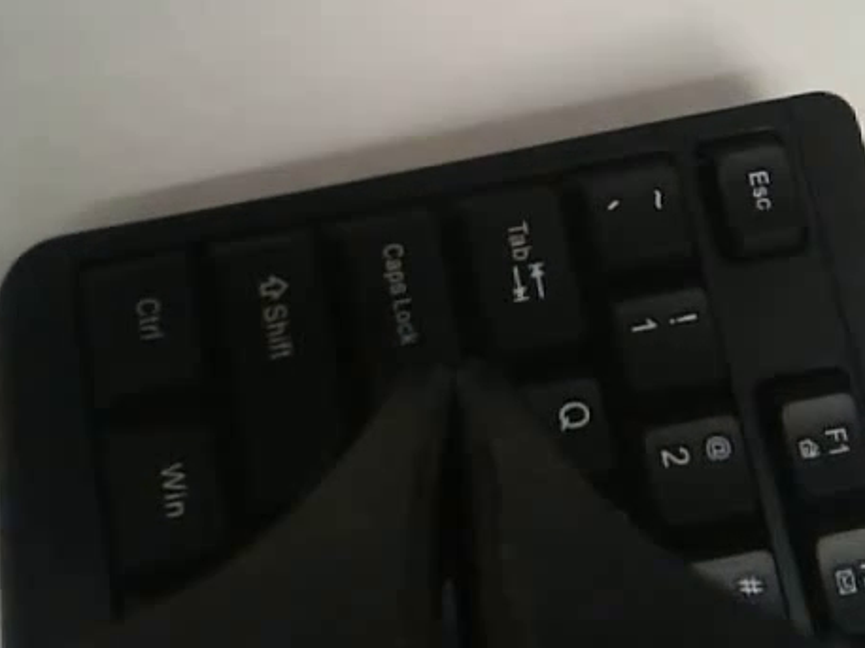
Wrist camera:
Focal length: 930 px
Prompt: Say whether the arm needs to shift left or right to align with the keyboard at column 682, row 286. Reply in plain English.
Response: Right.

Prompt: With 1 centimetre more along my pointing direction, would I still be short of the keyboard at column 682, row 286? (Y/N)
Response: Y.

Prompt: in gripper-cam coordinates, is the keyboard at column 682, row 286 an up move or a down move? Reply in plain English.
Response: Up, in its own frame.

